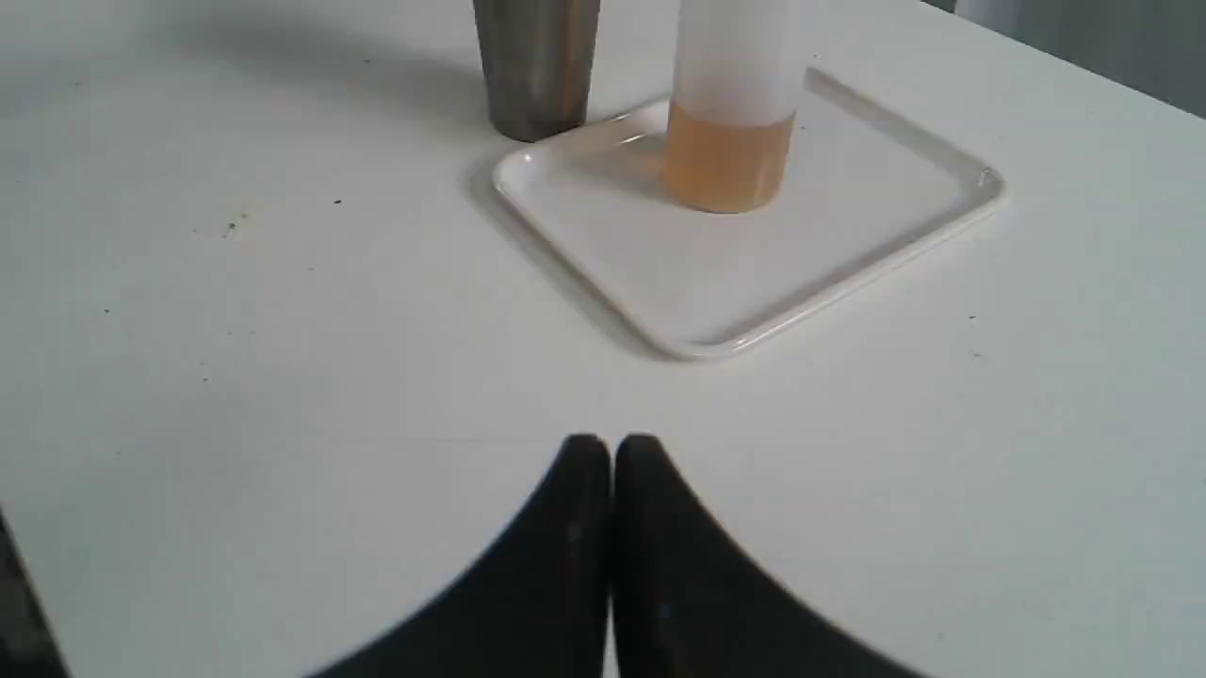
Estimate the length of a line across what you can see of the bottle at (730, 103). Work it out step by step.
True size ≈ 6.5 cm
Edge pixels: (672, 97), (796, 110)
Size in the image = √((796 − 672)² + (110 − 97)²) = 125 px
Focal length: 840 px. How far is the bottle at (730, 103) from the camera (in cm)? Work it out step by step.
Depth = focal length × true size ÷ size in the image = 840 × 6.5 ÷ 125 = 43.7 cm
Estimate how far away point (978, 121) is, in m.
0.591
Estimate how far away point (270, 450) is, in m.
0.337
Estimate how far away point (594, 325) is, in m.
0.407
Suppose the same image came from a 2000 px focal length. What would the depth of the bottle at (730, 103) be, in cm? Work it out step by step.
Depth = focal length × true size ÷ size in the image = 2000 × 6.5 ÷ 125 = 104.0 cm
